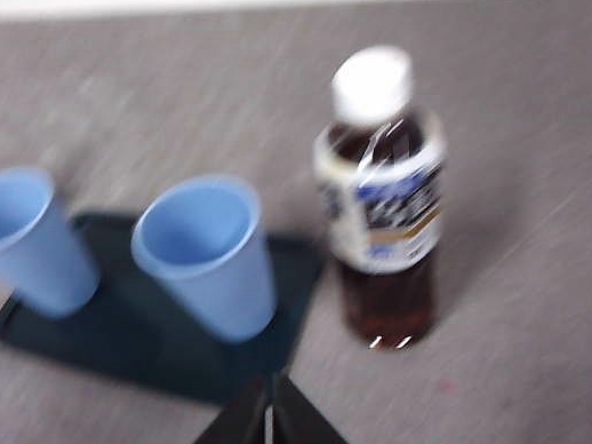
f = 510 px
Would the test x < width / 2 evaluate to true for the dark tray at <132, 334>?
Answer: Yes.
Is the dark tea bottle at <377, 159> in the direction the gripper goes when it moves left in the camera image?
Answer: No.
